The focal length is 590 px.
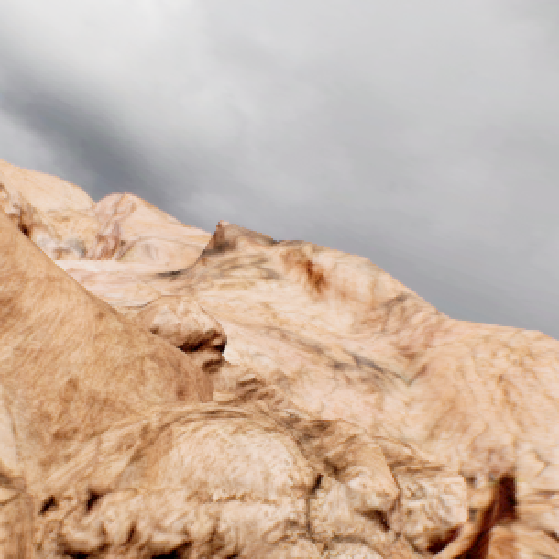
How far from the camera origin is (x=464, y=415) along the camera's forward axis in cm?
2217

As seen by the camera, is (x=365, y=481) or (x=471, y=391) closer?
(x=365, y=481)

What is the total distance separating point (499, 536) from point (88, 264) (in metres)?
33.0

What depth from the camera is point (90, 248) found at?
56.2 metres

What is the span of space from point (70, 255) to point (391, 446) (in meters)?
46.4

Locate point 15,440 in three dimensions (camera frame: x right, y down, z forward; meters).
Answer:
(-5.29, 3.25, 11.04)

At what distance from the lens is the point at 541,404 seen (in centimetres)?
2164

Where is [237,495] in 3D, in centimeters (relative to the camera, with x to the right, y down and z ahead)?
(-74, 372, 974)

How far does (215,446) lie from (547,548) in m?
9.60

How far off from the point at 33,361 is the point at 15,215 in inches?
1598

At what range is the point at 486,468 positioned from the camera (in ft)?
62.2

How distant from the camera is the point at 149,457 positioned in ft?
35.3

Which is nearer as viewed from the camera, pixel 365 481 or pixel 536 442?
pixel 365 481

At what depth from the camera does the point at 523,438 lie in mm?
19854

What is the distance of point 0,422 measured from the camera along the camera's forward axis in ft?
35.4

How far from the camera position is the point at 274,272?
3584cm

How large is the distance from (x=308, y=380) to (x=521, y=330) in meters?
11.2

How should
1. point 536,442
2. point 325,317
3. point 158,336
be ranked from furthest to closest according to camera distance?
point 325,317, point 536,442, point 158,336

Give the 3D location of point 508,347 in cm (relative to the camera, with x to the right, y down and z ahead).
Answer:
(946, 297, 2556)

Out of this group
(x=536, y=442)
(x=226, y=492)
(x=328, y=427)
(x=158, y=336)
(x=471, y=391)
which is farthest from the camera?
(x=471, y=391)

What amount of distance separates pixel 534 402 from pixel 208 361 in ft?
40.1

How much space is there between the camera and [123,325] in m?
13.9

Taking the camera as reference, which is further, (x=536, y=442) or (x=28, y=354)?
(x=536, y=442)
